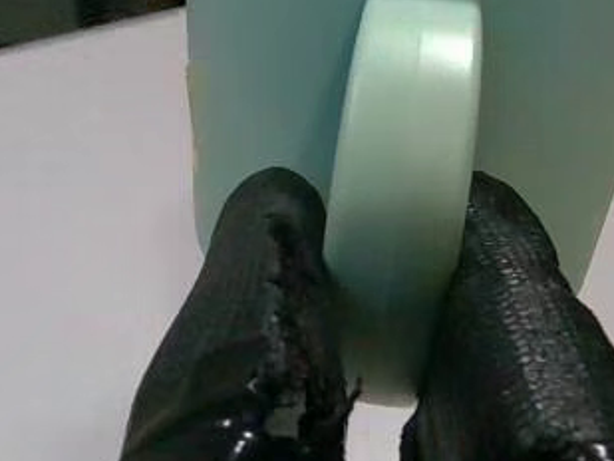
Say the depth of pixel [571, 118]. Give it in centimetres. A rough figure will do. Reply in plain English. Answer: Its depth is about 11 cm.
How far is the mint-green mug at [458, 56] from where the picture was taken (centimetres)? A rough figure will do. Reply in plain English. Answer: Roughly 8 cm from the viewpoint.
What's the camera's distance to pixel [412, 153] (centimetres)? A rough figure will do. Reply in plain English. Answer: Close to 7 cm.
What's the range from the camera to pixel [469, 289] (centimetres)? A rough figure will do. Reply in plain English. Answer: About 7 cm from the camera.
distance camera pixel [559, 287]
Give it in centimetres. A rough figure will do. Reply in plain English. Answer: About 7 cm from the camera.
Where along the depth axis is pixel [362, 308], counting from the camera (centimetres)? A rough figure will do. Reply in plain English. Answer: Close to 8 cm.
